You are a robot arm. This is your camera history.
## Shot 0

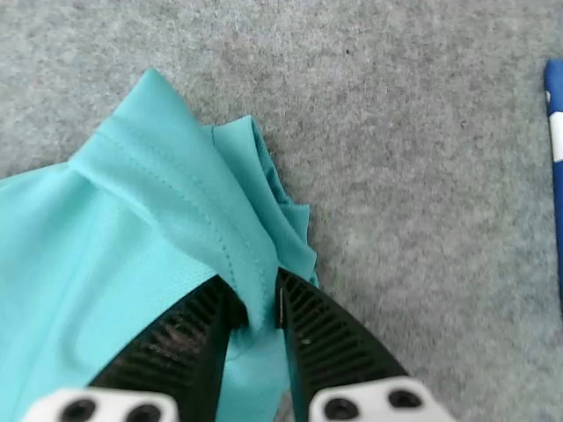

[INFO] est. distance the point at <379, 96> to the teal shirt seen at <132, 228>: 12 centimeters
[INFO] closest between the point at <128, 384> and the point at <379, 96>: the point at <128, 384>
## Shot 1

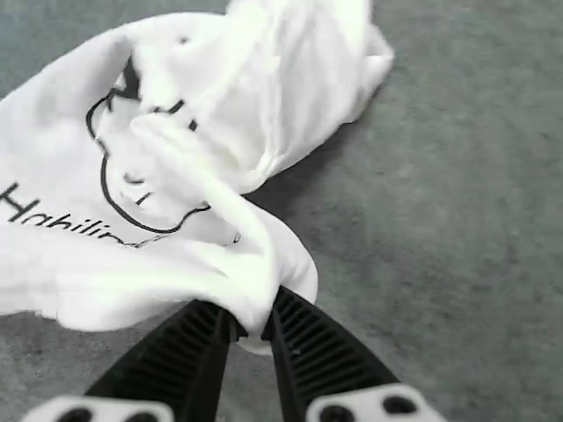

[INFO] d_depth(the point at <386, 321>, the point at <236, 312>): 11 centimeters
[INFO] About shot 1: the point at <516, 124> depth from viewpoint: 22 centimeters
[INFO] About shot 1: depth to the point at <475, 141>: 22 centimeters
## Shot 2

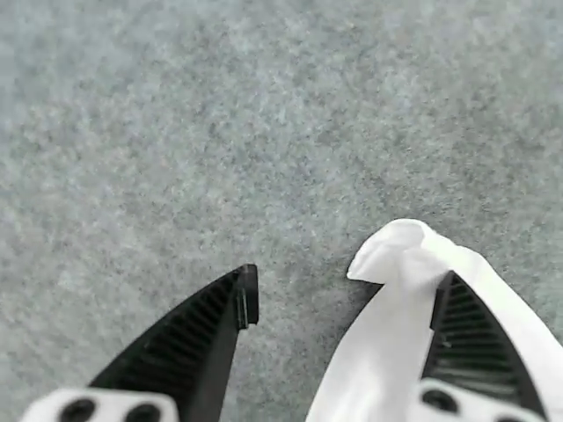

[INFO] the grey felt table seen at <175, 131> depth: 14 centimeters
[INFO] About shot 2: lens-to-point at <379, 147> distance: 14 centimeters
